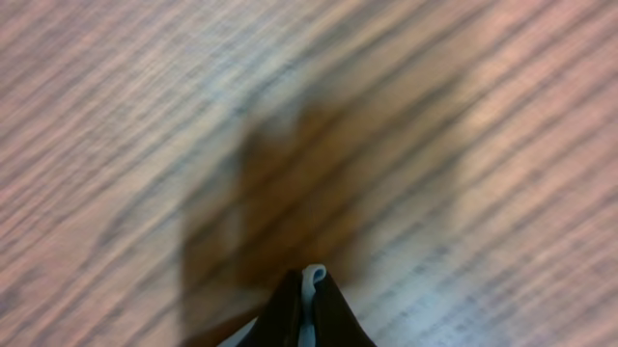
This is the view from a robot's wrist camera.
The spot at <233, 291> lies at roughly 10 cm from the camera.
The image puts the spot at <40, 196> at a depth of 9 cm.
In camera coordinates, the spot at <367, 188> has a depth of 9 cm.
The scene depth at the spot at <478, 14> is 9 cm.
The actual distance between the spot at <478, 14> and the spot at <233, 291> is close to 11 cm.
Along the camera's viewing axis, the spot at <78, 99> is 9 cm out.
The distance from the camera to the spot at <519, 247> is 9 cm.
